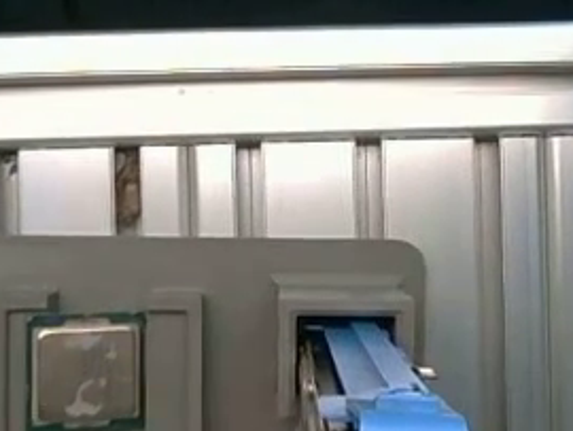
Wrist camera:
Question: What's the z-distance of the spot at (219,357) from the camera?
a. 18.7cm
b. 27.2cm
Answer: b

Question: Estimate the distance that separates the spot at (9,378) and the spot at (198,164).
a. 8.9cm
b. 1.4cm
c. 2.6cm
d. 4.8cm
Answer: a

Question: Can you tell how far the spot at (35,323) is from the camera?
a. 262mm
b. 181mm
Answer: a

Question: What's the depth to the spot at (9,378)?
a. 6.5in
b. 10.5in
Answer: b

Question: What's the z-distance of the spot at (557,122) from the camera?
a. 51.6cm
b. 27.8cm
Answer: b

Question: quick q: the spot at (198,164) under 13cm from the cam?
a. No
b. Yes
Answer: a

